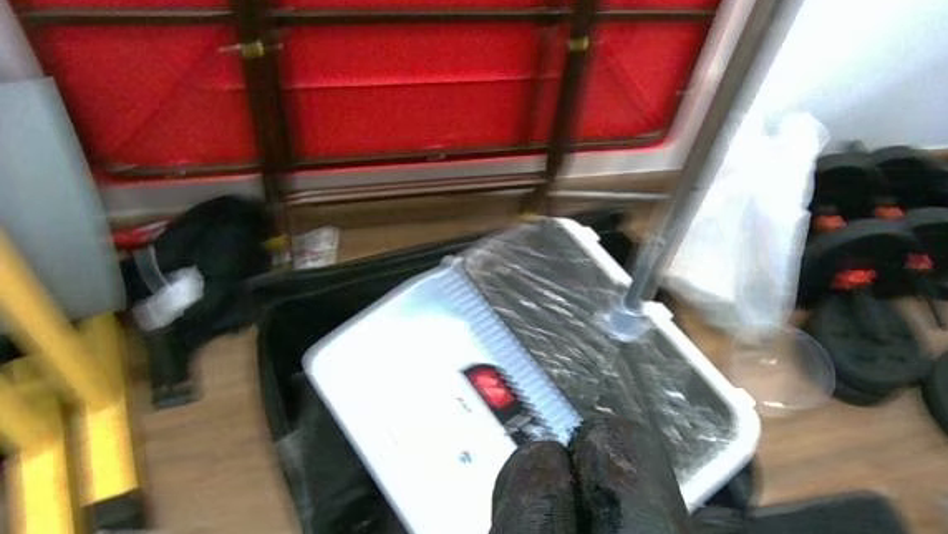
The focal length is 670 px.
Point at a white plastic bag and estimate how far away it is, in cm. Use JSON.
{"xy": [735, 266], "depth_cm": 112.6}
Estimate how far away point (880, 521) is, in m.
1.02
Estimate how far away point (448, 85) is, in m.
0.92
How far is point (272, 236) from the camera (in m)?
1.05
